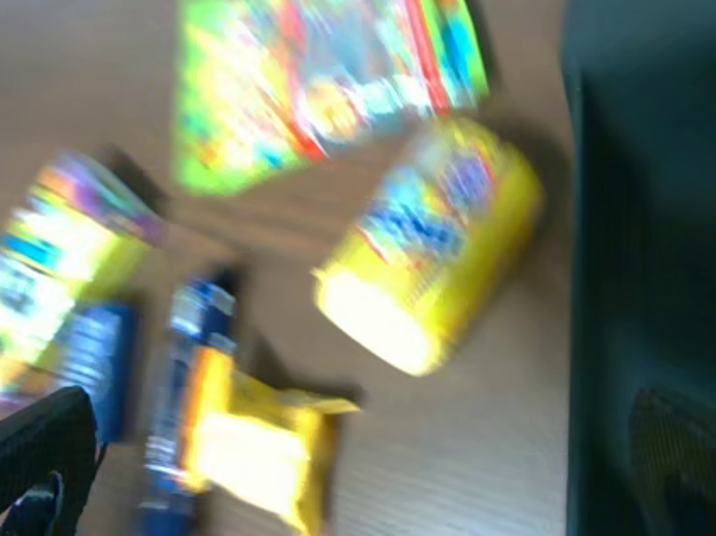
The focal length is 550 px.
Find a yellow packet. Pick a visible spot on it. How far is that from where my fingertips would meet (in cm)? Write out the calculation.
Where the fingertips would meet: pixel (353, 430), depth ≈ 9.5 cm
Yellow packet: pixel (267, 448), depth ≈ 23.3 cm
Forward = object depth - fingertip depth = 23.3 - 9.5 = 13.8 cm
Right of the fingertips ≈ -3.7 cm
Down from the fingertips ≈ 5.9 cm
Distance = sqrt(forward^2 + right^2 + down^2) = sqrt(13.8^2 + (-3.7)^2 + 5.9^2) = 15.5 cm
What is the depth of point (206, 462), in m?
0.237
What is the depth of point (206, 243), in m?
0.328
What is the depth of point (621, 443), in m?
0.203
